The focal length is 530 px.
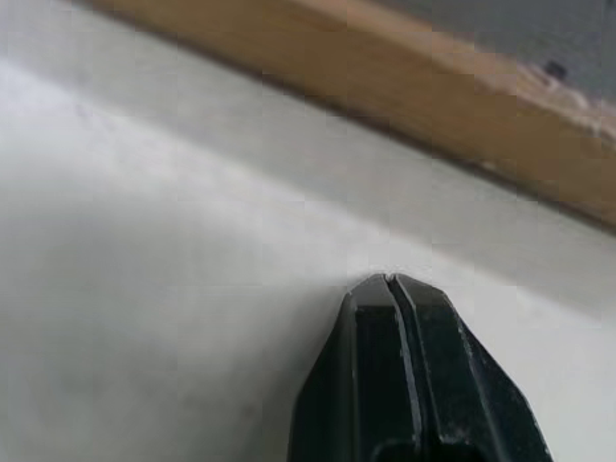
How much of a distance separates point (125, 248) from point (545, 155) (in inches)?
3.24

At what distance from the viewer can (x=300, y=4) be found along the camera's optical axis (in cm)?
9.6

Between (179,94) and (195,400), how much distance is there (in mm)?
64

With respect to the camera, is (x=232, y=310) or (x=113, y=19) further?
(x=113, y=19)

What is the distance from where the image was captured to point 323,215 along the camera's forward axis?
0.107 meters

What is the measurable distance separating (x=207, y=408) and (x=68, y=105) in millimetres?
68

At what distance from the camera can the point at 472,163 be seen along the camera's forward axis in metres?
0.116

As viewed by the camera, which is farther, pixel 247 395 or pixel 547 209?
pixel 547 209

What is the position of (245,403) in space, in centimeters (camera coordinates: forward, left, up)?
(8.7, 1.0, -2.9)

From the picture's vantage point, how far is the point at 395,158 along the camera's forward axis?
0.377 feet

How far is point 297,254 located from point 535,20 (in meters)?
0.069

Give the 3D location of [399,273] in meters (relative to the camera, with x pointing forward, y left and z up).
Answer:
(0.104, -0.018, -0.009)

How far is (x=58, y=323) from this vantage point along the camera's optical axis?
0.297ft

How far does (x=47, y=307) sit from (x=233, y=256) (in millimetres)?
33

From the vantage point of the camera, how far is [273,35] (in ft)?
0.339

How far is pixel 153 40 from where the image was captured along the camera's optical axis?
11.9cm

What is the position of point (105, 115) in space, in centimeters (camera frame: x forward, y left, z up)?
(11.1, 4.1, 2.3)

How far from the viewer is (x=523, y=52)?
0.102 m

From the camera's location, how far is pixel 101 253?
9.7 centimetres
